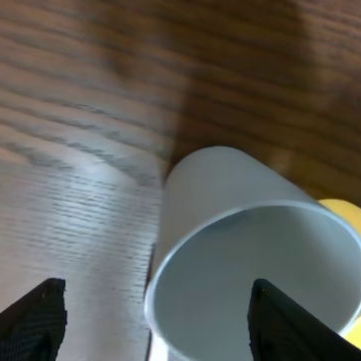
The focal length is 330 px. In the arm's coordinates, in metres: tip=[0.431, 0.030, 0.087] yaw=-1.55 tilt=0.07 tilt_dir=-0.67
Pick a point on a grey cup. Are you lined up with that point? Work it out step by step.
Grey cup: pixel (255, 266)
Where the gripper would land: (142, 173)
Error right in the image ~ 0.055 m
Error up in the image ~ -0.033 m
Image right, in the arm's axes = (cos(yaw), sin(yaw)) = (cos(-1.55), sin(-1.55)) = (0.021, -1.000)
Image up, in the arm's axes = (-sin(yaw), cos(yaw)) = (1.000, 0.021)
Move = error right * image right + error up * image up = 0.055 * (0.021, -1.000) + (-0.033) * (1.000, 0.021) = (-0.032, -0.056) m
New position = tip + move = (0.431, 0.030) + (-0.032, -0.056) = (0.399, -0.026) m
Length of the move = sqrt((-0.032)**2 + (-0.056)**2) = 0.064 m
Lined up (within 0.02 m)? 0.064 >= 0.02, so no
